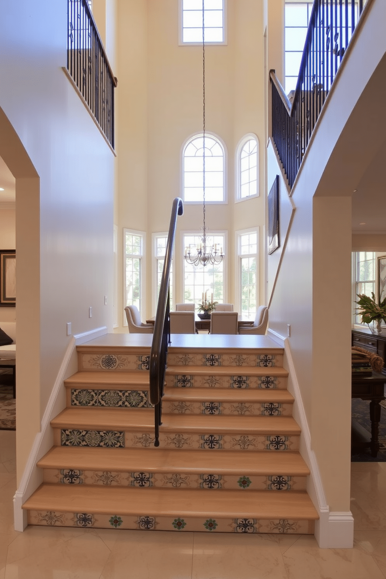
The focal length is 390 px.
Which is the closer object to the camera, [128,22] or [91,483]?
[91,483]

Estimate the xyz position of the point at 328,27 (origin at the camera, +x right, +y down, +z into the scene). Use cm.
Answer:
(79, -153, 228)

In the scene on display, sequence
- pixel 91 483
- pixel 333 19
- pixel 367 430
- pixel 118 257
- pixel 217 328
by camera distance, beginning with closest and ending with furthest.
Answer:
pixel 333 19
pixel 91 483
pixel 367 430
pixel 217 328
pixel 118 257

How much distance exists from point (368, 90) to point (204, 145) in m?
8.75

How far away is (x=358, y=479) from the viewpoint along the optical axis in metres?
3.08

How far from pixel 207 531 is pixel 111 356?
1551 mm

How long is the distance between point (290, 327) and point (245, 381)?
58 centimetres

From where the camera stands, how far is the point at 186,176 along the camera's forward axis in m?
9.94

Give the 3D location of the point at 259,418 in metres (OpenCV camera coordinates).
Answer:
(0.50, 0.97, 2.93)

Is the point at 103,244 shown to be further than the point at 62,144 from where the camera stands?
Yes

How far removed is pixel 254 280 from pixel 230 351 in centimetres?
596

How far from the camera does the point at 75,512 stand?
2.37m

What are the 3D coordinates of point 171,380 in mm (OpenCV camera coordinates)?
(-181, 748, 3217)

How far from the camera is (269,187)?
491 cm

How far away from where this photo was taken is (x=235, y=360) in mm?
3367

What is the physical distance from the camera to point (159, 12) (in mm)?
9938

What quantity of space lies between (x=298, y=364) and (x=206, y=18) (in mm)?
10289

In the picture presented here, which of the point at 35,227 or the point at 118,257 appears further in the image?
the point at 118,257

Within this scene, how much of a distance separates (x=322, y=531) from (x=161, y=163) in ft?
29.5

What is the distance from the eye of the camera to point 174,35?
9875 millimetres

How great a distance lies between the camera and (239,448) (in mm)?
2771

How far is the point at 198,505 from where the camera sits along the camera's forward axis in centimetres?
237

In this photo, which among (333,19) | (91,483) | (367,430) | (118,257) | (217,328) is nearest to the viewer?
(333,19)
